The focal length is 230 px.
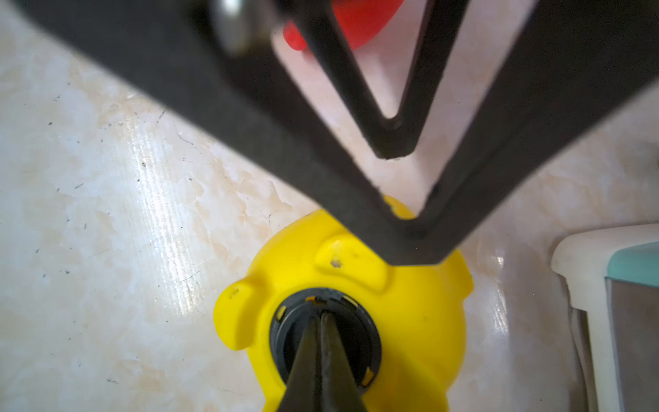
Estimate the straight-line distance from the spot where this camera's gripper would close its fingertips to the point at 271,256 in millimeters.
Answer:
35

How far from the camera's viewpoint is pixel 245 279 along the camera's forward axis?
0.311ft

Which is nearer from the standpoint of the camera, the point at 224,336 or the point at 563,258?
the point at 224,336

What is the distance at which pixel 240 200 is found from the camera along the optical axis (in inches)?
7.34

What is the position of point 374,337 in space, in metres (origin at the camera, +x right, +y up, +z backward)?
(0.021, -0.051, -0.091)

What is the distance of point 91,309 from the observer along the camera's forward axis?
0.171m

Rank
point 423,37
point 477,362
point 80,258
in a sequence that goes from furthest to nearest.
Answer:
point 477,362 → point 80,258 → point 423,37

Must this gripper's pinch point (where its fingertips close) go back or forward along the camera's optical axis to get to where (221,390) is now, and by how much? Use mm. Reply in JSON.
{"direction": "forward", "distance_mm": 81}

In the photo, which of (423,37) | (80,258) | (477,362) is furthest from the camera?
(477,362)

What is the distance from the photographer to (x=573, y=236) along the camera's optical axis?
19.4cm

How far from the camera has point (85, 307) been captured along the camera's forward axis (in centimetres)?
17.1

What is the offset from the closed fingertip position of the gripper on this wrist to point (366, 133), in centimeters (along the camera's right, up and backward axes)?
(1.9, 7.7, -0.3)

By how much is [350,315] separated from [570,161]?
267mm

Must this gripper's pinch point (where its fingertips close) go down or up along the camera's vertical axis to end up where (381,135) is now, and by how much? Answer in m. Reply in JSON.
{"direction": "up", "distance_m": 0.075}

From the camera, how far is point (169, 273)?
0.583 ft

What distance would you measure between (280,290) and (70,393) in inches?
8.06

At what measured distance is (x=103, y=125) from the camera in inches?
7.11

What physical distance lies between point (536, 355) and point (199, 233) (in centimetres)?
30.2

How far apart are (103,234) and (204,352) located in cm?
11.4

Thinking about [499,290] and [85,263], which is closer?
[85,263]

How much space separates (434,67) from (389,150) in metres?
0.033

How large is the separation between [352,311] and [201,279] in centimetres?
13.9

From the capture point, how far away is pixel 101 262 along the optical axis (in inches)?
6.86

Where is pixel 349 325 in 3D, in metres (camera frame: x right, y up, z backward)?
(0.011, -0.047, -0.091)

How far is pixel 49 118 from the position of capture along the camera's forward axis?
0.177 meters

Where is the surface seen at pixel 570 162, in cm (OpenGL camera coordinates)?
(23.5, 3.1, -21.7)
